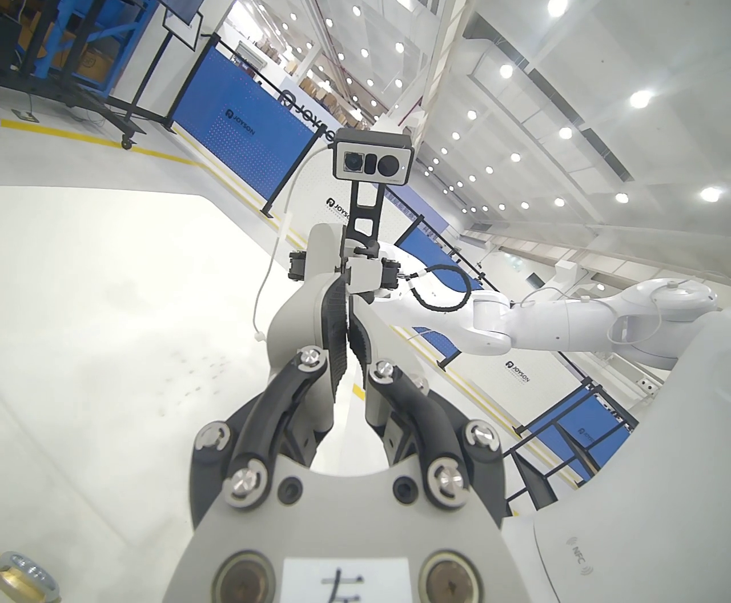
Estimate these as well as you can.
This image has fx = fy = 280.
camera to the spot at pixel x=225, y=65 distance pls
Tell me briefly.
Looks like 2.74 m.
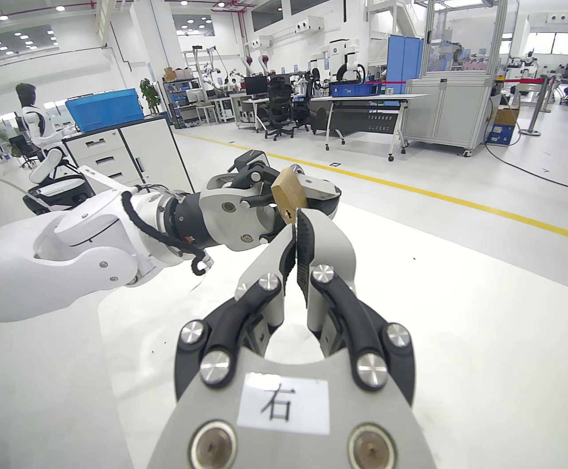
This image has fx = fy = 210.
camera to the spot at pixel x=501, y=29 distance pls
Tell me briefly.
Looks like 1.67 m.
